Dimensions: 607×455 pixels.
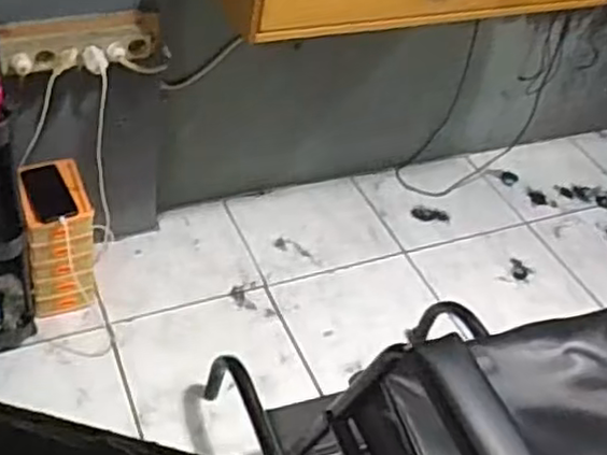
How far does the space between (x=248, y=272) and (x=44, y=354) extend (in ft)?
1.677

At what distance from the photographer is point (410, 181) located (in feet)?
6.898

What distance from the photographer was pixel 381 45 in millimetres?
1727

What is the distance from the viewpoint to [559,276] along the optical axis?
1.938m

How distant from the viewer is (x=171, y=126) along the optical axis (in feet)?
5.394

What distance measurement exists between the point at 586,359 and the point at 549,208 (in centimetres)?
113.7

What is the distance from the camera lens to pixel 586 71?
83.87 inches

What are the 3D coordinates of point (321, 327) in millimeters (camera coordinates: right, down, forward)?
(35, 224, 1694)

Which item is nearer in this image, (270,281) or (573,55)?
(270,281)

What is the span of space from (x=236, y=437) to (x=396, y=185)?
0.894 m

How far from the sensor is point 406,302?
1.782 m

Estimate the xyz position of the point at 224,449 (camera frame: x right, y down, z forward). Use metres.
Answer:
(-0.161, 0.436, 1.479)

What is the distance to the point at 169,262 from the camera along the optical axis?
1761 mm

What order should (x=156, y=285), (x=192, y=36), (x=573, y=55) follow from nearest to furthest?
(x=192, y=36)
(x=156, y=285)
(x=573, y=55)

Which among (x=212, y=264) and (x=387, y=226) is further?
(x=387, y=226)

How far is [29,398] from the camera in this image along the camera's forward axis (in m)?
1.457

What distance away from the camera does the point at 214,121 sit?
5.515 feet

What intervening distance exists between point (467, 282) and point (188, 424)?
2.725 feet

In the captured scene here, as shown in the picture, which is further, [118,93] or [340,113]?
[340,113]

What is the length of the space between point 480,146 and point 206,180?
2.717ft

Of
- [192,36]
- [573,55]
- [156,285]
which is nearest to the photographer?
[192,36]

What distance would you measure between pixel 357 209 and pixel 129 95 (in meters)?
0.720

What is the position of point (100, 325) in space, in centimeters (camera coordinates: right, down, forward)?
(-45.0, 21.7, 159.6)
